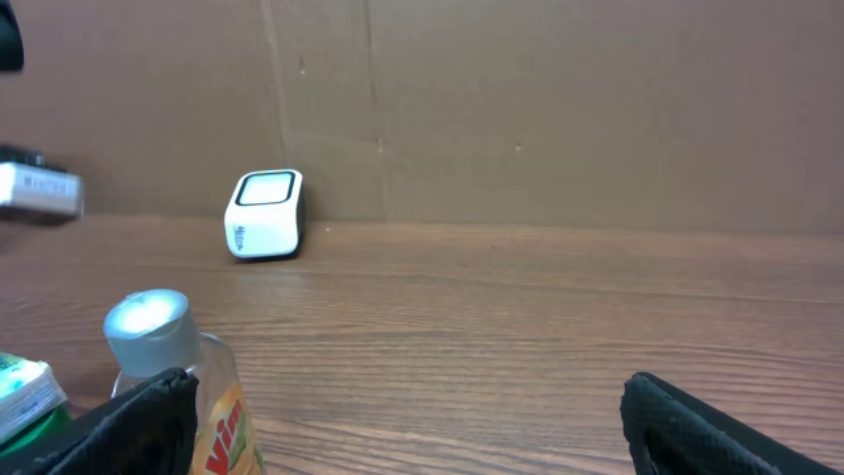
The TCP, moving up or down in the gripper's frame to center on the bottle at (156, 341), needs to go 3.7 centimetres down.
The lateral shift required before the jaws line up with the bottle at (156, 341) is 10.4 centimetres to the left.
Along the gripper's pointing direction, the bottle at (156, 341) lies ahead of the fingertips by 6.3 centimetres.
